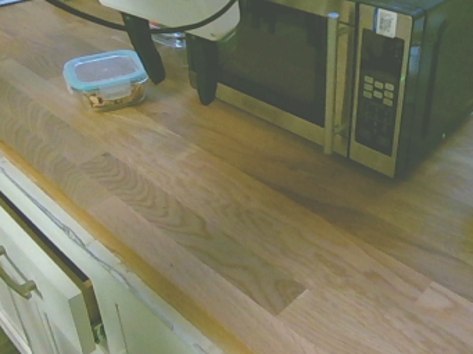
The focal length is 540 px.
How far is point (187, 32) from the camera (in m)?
0.561
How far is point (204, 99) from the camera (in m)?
0.609
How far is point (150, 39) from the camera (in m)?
0.635
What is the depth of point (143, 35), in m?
0.625
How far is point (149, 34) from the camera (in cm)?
63.1
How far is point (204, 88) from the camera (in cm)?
59.8
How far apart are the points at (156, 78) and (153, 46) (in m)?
0.041
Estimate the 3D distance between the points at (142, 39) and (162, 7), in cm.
8.7
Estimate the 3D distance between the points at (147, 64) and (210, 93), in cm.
9.3
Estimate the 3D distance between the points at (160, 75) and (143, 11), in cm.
10.5
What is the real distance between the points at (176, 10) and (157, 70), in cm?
13.5
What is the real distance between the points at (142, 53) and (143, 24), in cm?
3.7
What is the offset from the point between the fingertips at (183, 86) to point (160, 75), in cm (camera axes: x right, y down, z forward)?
-3.2, -1.4, 1.9
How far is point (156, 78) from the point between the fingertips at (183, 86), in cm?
4.1
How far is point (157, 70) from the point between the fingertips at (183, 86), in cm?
4.2
